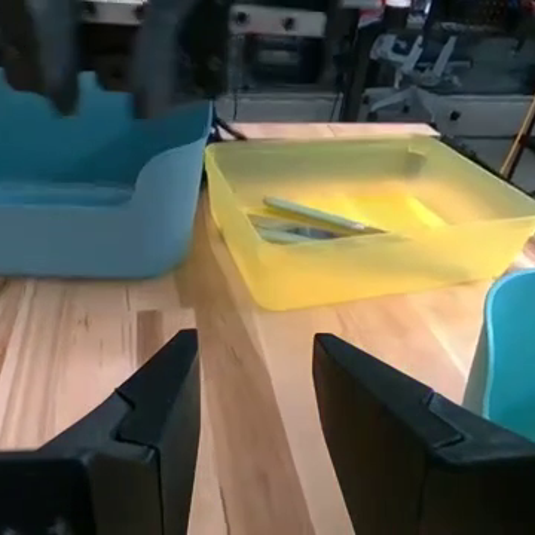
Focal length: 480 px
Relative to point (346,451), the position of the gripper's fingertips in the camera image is higher.
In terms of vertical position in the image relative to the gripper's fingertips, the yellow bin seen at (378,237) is further up.
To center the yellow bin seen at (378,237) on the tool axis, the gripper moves 102 mm right and 49 mm down.
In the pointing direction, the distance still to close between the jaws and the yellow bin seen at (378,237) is 245 mm.
